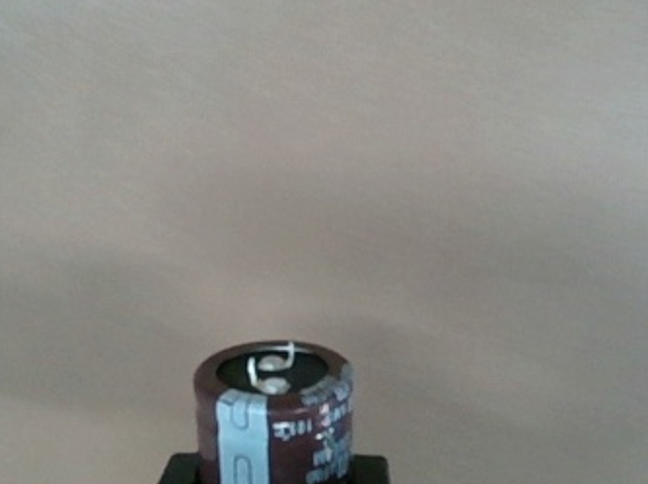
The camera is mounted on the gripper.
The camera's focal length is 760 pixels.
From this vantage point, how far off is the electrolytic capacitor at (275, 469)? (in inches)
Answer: The camera is 5.4in from the electrolytic capacitor at (275, 469).
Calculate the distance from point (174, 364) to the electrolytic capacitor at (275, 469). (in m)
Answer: Best guess: 0.092m.
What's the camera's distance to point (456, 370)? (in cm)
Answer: I'd estimate 22.7cm.
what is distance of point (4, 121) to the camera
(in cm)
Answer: 20.4cm or so.
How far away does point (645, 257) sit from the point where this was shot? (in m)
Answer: Roughly 0.223m.
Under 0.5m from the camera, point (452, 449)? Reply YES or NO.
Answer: YES
